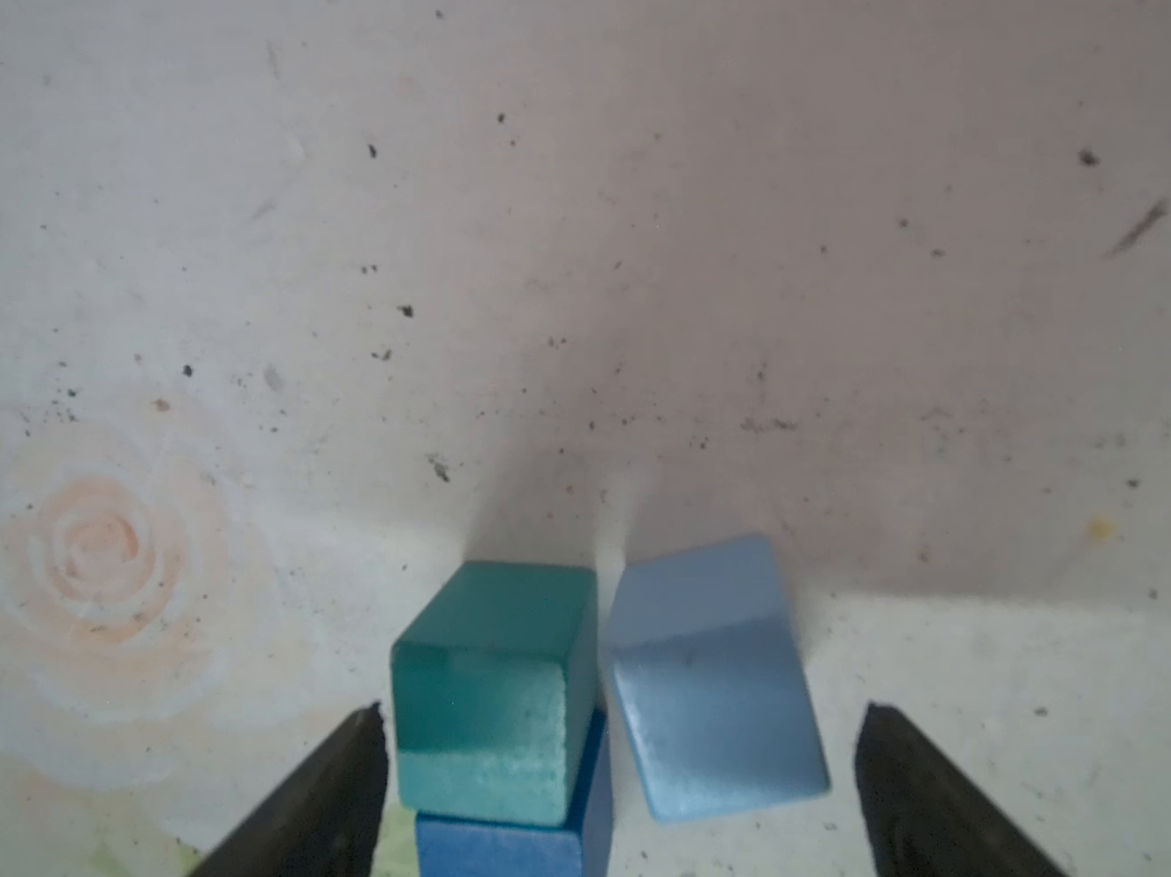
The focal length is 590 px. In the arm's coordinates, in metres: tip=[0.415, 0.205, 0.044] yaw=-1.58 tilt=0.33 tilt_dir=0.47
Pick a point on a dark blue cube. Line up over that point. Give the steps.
Dark blue cube: at (508, 856)
Where the gripper would land: (618, 734)
Offset right in the image ≈ -0.020 m
Offset up in the image ≈ -0.023 m
Image right, in the arm's axes = (cos(yaw), sin(yaw)) = (cos(-1.58), sin(-1.58)) = (-0.009, -1.000)
Image up, in the arm's axes = (-sin(yaw), cos(yaw)) = (1.000, -0.009)
Move = offset right · image right + offset up · image up = -0.020 · (-0.009, -1.000) + (-0.023) · (1.000, -0.009) = (-0.023, 0.020) m
New position = tip + move = (0.415, 0.205) + (-0.023, 0.020) = (0.392, 0.225) m
Distance to move = √((-0.023)² + 0.020²) = 0.030 m
Already lined up (within 0.02 m)? 0.030 ≥ 0.02, so no
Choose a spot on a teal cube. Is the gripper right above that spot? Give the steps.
Teal cube: at (490, 686)
Where the gripper would land: (618, 734)
Offset right in the image ≈ -0.021 m
Offset up in the image ≈ 0.007 m
Image right, in the arm's axes = (cos(yaw), sin(yaw)) = (cos(-1.58), sin(-1.58)) = (-0.009, -1.000)
Image up, in the arm's axes = (-sin(yaw), cos(yaw)) = (1.000, -0.009)
Move = offset right · image right + offset up · image up = -0.021 · (-0.009, -1.000) + 0.007 · (1.000, -0.009) = (0.007, 0.021) m
New position = tip + move = (0.415, 0.205) + (0.007, 0.021) = (0.422, 0.226) m
Distance to move = √(0.007² + 0.021²) = 0.022 m
Lined up (within 0.02 m)? 0.022 ≥ 0.02, so no
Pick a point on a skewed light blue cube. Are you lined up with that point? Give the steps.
Skewed light blue cube: at (708, 686)
Where the gripper would land: (618, 734)
Offset right in the image ≈ 0.014 m
Offset up in the image ≈ 0.009 m
Image right, in the arm's axes = (cos(yaw), sin(yaw)) = (cos(-1.58), sin(-1.58)) = (-0.009, -1.000)
Image up, in the arm's axes = (-sin(yaw), cos(yaw)) = (1.000, -0.009)
Move = offset right · image right + offset up · image up = 0.014 · (-0.009, -1.000) + 0.009 · (1.000, -0.009) = (0.009, -0.014) m
New position = tip + move = (0.415, 0.205) + (0.009, -0.014) = (0.424, 0.191) m
Distance to move = √(0.009² + (-0.014)²) = 0.017 m
Lined up (within 0.02 m)? 0.017 < 0.02, so yes
